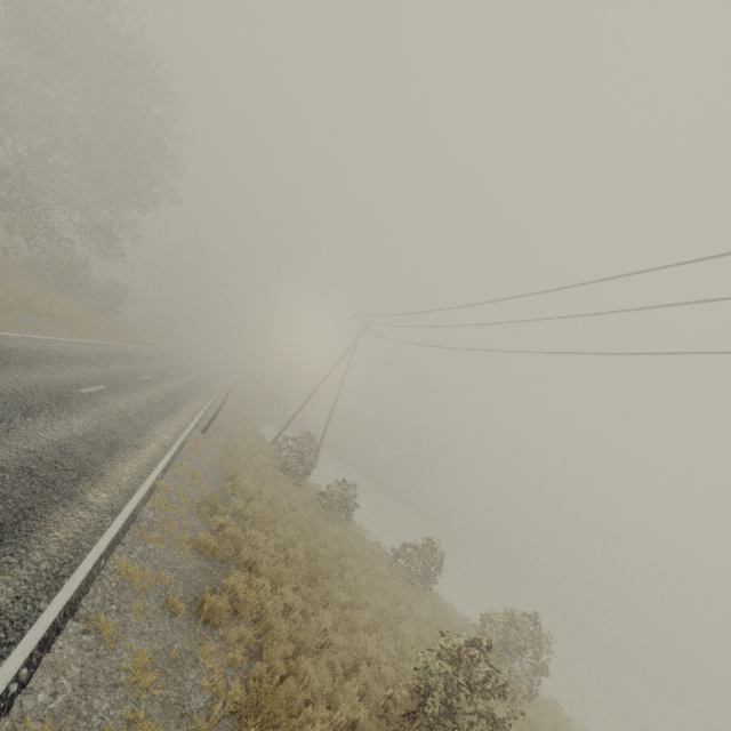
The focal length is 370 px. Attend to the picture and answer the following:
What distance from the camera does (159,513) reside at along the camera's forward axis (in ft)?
30.8

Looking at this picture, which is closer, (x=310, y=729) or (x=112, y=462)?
(x=310, y=729)

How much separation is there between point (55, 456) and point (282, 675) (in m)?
6.82

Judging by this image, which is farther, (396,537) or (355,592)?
(396,537)

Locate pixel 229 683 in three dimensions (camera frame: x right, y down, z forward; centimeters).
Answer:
(-226, 527, 605)

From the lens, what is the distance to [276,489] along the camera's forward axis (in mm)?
17938

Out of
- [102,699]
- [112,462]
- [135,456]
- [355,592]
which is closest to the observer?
[102,699]

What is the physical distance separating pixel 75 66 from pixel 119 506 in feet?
100

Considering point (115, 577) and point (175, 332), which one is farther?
point (175, 332)

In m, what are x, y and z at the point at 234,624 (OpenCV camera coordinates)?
(-2.66, 5.27, 7.45)

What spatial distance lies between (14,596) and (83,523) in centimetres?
223

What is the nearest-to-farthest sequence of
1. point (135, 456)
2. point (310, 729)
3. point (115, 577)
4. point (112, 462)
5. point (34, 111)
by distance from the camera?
point (310, 729) < point (115, 577) < point (112, 462) < point (135, 456) < point (34, 111)

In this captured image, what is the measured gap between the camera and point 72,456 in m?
8.72

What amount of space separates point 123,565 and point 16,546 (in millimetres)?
1805

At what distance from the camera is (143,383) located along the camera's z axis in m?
19.4

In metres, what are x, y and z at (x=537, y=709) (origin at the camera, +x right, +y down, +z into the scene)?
(6.12, 12.26, 13.02)

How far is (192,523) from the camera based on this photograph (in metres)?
10.0

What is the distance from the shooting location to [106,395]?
1399 centimetres

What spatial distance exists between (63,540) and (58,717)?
2.89 meters

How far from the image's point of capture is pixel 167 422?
16141 millimetres
